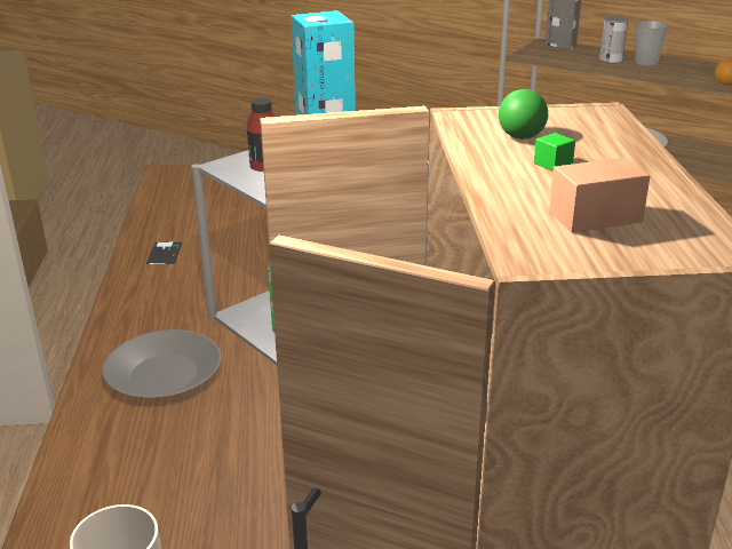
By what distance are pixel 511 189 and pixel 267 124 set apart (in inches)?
10.05

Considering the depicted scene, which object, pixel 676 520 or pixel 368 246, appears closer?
pixel 676 520

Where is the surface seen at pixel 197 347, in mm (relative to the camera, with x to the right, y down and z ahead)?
(-263, 113, 1409)

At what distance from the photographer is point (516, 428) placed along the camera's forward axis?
635mm

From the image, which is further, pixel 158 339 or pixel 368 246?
pixel 158 339

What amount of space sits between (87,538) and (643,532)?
0.594 m

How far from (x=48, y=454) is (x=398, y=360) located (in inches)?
30.07

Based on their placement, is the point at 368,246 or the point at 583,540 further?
the point at 368,246

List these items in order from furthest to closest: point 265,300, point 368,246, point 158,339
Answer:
point 265,300
point 158,339
point 368,246

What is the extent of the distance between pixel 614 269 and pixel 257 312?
3.226 ft

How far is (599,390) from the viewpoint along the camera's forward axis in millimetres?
623

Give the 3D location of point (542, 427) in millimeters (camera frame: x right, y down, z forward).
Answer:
(125, 108, 636)

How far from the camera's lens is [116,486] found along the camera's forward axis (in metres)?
1.159

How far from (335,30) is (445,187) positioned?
508 millimetres

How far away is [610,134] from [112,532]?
2.215 ft

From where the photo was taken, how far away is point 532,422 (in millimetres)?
633

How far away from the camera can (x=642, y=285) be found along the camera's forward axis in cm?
58.3

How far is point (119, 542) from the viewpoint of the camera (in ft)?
3.314

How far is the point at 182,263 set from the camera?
1672mm

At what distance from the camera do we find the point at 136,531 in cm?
100.2

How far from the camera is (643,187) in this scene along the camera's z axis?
632mm

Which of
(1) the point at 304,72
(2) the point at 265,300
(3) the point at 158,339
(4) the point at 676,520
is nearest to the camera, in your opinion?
(4) the point at 676,520

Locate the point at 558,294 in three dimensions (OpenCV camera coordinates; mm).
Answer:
(124, 13, 582)
